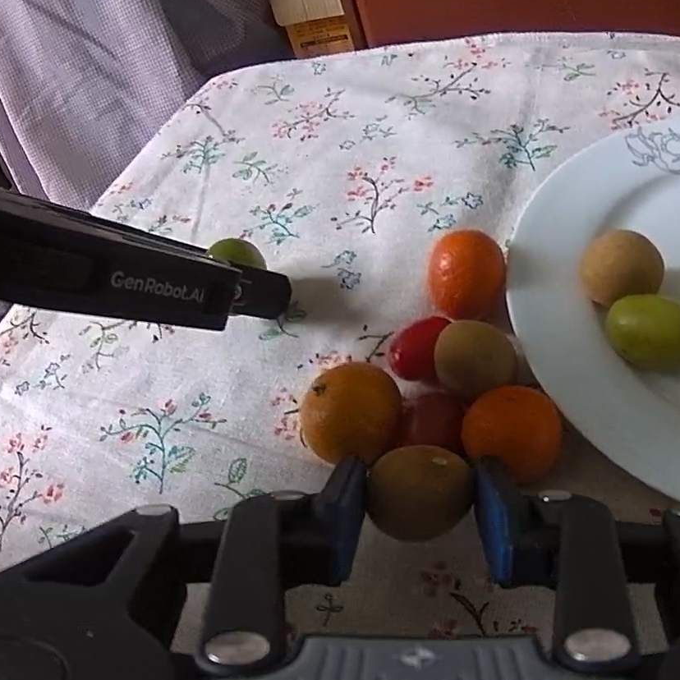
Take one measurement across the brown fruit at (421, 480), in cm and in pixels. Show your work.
True size ≈ 2.2 cm
Endpoints: (421, 444), (421, 542)
Size in the image = 542 - 444 = 98 px
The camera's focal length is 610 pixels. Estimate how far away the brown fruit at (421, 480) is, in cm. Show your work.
Depth = focal length × true size / size in the image = 610 × 2.2 / 98 = 13.7 cm
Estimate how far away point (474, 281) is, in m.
0.21
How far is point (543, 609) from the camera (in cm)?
15.5
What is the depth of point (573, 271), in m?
0.22
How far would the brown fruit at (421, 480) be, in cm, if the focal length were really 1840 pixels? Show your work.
Depth = focal length × true size / size in the image = 1840 × 2.2 / 98 = 41.3 cm
